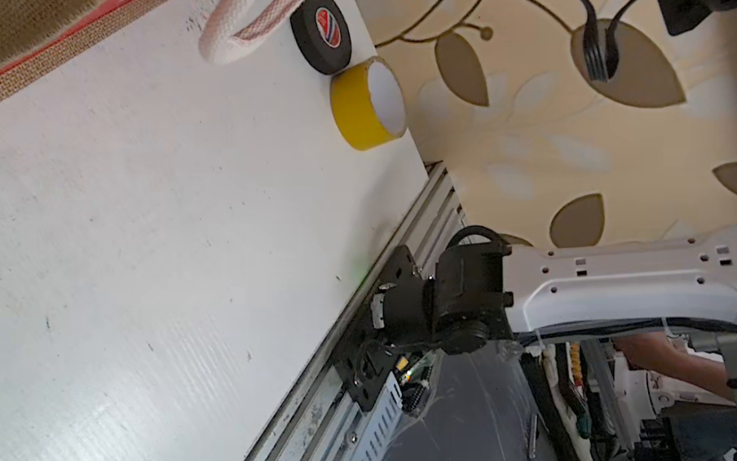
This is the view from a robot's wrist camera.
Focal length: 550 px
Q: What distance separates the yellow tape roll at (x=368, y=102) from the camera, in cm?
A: 57.8 cm
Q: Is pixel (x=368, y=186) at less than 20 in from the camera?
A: no
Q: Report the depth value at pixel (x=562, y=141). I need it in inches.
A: 29.7 in
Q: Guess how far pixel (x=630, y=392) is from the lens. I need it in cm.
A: 135.3 cm
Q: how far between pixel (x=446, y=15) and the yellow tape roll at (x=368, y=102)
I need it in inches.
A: 9.3 in
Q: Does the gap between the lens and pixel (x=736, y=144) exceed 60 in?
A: no
